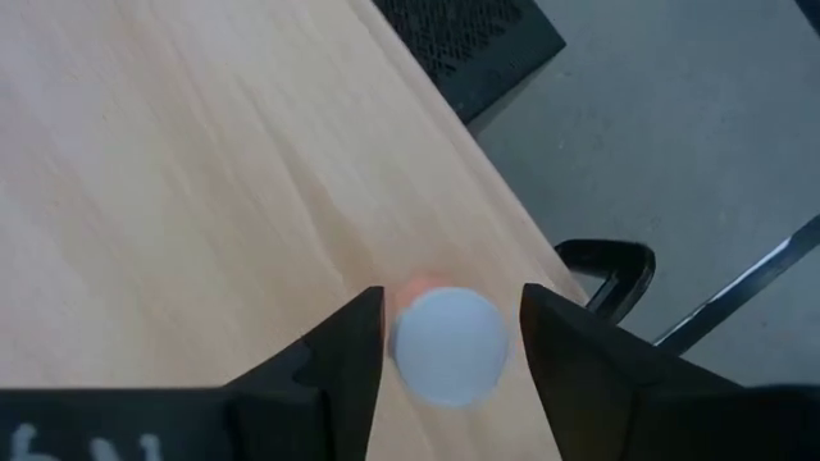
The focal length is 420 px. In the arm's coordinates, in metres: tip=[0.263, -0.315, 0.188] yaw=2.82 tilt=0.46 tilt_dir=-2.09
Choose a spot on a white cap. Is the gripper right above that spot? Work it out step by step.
White cap: at (404, 352)
Spot straight below the gripper: (455, 305)
Error right in the image ≈ -0.015 m
Error up in the image ≈ -0.009 m
Image right, in the arm's axes = (cos(yaw), sin(yaw)) = (cos(2.82), sin(2.82)) = (-0.949, 0.316)
Image up, in the arm's axes = (-sin(yaw), cos(yaw)) = (-0.316, -0.949)
Move = error right × image right + error up × image up = -0.015 × (-0.949, 0.316) + (-0.009) × (-0.316, -0.949) = (0.017, 0.004) m
New position = tip + move = (0.263, -0.315) + (0.017, 0.004) = (0.280, -0.311) m
Length of the move = √(0.017² + 0.004²) = 0.017 m
Lined up (within 0.02 m)? 0.017 < 0.02, so yes
